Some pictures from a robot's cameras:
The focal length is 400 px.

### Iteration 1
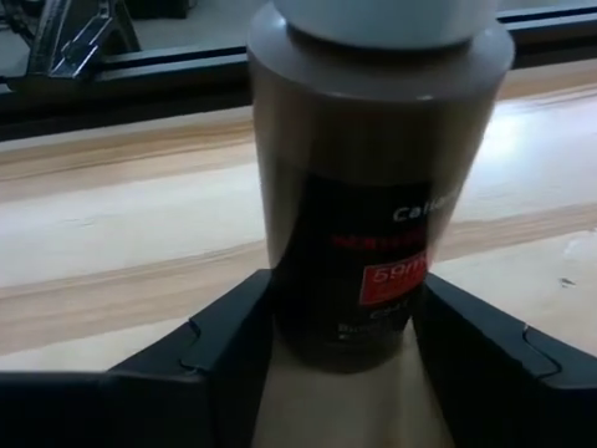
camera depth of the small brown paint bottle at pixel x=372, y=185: 0.059 m
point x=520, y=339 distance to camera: 0.068 m
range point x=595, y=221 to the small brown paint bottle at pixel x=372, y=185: 0.099 m
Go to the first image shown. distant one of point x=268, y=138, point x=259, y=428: point x=259, y=428

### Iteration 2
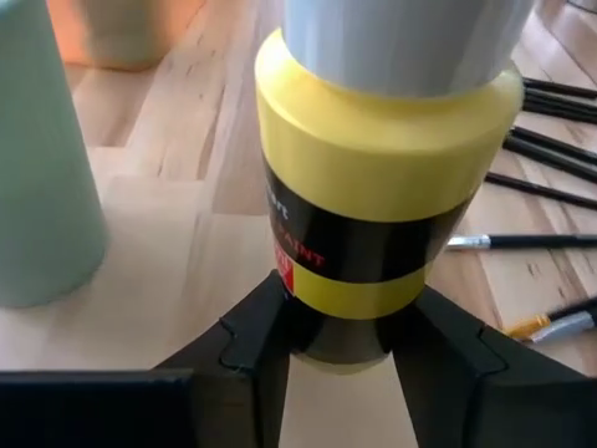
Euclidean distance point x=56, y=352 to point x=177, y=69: 0.196 m

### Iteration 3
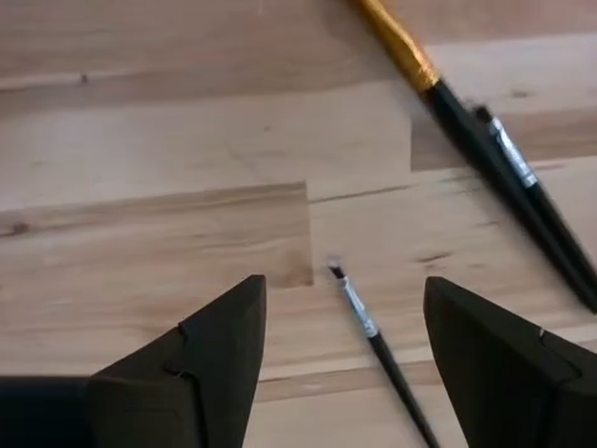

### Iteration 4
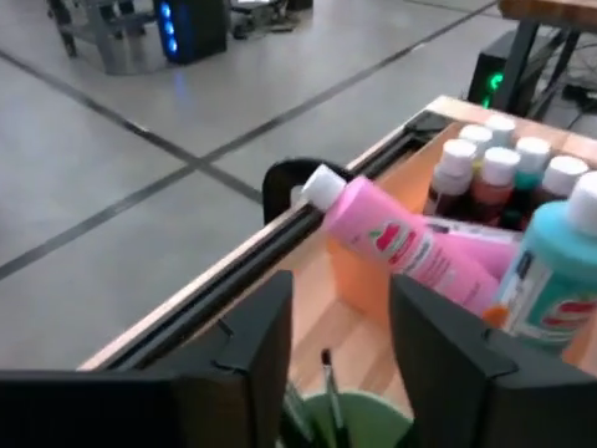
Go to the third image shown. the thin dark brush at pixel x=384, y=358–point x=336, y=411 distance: 0.043 m
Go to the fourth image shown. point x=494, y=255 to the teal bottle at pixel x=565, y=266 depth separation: 0.113 m
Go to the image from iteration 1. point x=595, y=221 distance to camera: 0.118 m
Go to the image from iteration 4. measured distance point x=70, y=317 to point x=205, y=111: 1.560 m
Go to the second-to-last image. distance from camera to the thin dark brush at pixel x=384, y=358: 0.197 m
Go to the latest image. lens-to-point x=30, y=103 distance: 2.625 m
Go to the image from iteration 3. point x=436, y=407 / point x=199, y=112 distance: 0.195 m
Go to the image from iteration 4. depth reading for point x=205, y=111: 2.524 m
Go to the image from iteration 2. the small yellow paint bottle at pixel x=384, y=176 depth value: 0.048 m
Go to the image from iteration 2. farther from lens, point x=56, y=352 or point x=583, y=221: point x=583, y=221
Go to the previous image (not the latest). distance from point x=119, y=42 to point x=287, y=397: 0.173 m
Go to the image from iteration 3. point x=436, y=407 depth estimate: 0.220 m
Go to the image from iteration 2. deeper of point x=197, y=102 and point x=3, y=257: point x=197, y=102
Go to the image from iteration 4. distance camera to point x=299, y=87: 2.777 m
